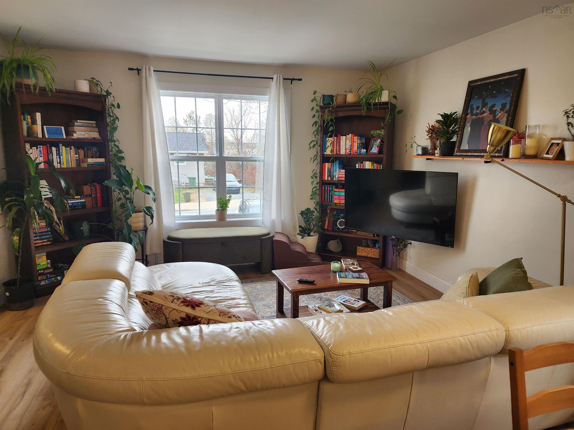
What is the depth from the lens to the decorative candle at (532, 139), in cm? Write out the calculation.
Opposite edges: (533, 124), (529, 157)
Physical size parallel to the image plane ≈ 23.8 cm
Apparent size = √((533 − 529)² + (157 − 124)²) = 33 px
Focal length ≈ 380 px
Depth = focal length × physical size ÷ apparent size = 380 × 23.8 ÷ 33 = 274.1 cm
